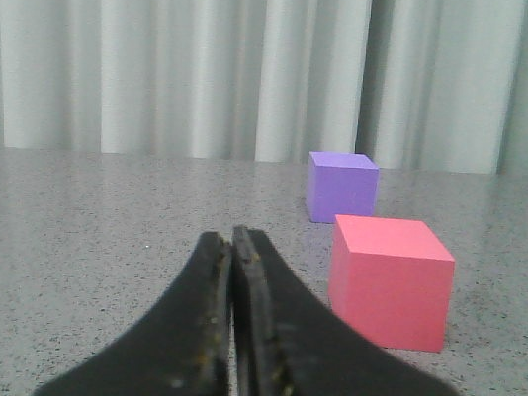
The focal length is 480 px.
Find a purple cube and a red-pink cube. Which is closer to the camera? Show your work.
Purple cube: pixel (340, 188), depth ≈ 48.0 cm
Red-pink cube: pixel (390, 279), depth ≈ 28.7 cm
Comparison: 28.7 < 48.0
Closer to the camera: red-pink cube
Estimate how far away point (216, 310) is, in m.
0.081
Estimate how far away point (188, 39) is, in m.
0.703
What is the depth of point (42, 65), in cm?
71.1
